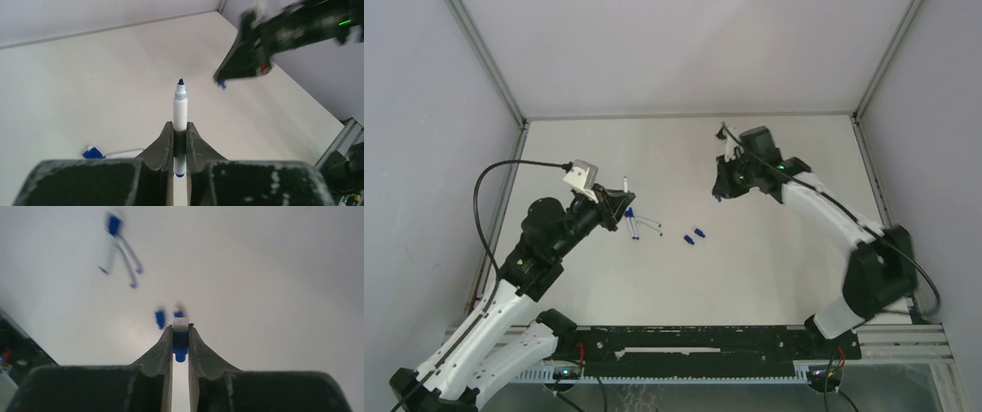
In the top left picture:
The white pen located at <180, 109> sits 1.4 in from the gripper's fingertips.
